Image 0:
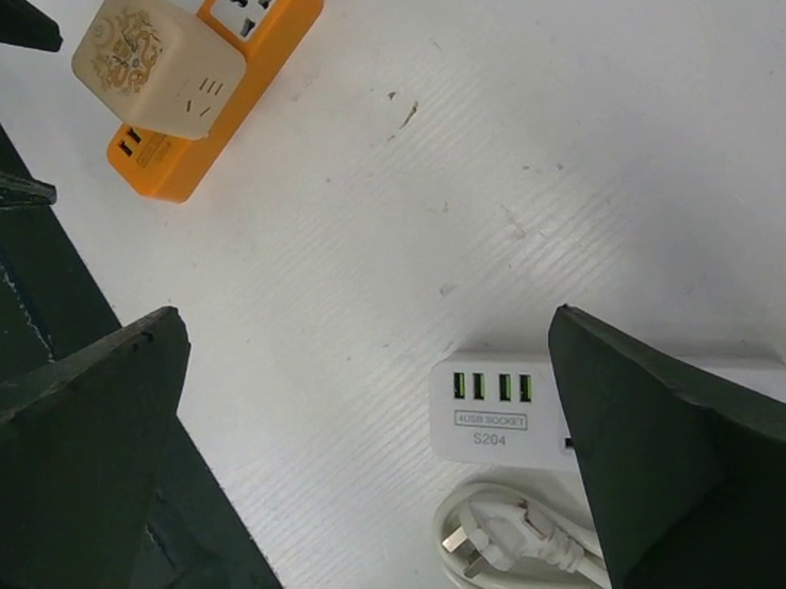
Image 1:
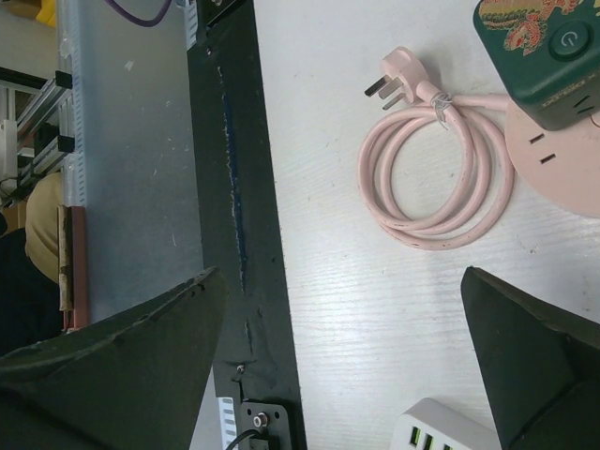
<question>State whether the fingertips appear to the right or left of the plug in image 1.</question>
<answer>Left.</answer>
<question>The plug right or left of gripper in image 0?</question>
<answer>Left.</answer>
